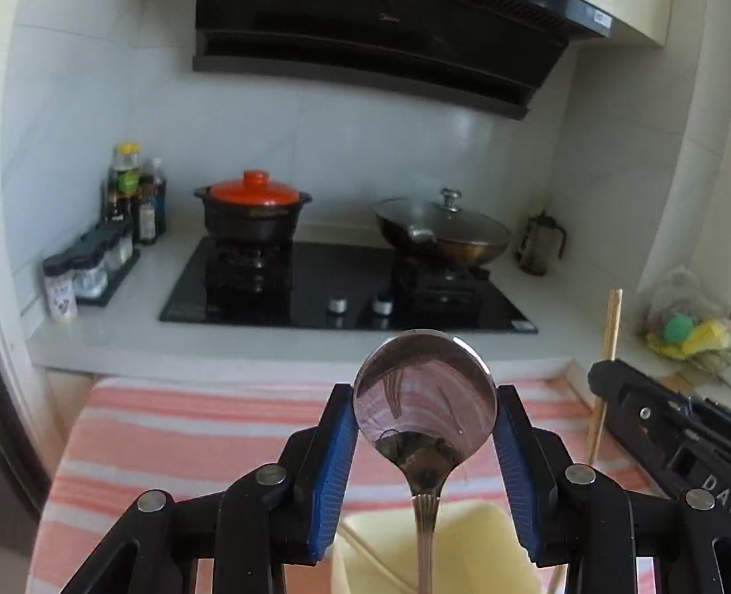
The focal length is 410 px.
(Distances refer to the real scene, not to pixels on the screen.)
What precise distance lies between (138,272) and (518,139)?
110.1 centimetres

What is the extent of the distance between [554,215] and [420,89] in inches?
22.39

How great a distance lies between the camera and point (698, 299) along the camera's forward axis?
73.0 cm

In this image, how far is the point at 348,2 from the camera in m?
0.734

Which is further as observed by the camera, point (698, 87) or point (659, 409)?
point (698, 87)

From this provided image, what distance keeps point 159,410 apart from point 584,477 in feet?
2.025

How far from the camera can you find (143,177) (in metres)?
0.904

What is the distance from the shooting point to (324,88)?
0.989 meters

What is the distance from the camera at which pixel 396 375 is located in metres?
0.129

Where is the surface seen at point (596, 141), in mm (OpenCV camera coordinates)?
(638, -443, 969)

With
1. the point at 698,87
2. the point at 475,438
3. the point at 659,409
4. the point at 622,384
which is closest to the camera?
the point at 475,438

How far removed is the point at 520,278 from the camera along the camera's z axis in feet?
3.678

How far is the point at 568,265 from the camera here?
3.568ft

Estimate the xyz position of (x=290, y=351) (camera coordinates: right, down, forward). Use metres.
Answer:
(-0.124, 0.089, 0.663)

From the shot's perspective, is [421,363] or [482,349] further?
[482,349]

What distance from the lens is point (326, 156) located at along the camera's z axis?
107.5cm

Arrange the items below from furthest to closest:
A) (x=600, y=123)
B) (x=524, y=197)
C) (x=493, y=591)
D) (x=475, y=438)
(x=524, y=197)
(x=600, y=123)
(x=493, y=591)
(x=475, y=438)

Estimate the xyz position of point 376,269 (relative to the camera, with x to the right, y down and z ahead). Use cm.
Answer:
(2.7, -6.7, 100.5)

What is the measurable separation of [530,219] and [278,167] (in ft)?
2.470

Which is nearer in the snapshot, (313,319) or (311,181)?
(313,319)

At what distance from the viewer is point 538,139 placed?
1.136 meters

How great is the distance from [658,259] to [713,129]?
1.213ft

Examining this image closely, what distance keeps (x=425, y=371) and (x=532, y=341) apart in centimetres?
74.5
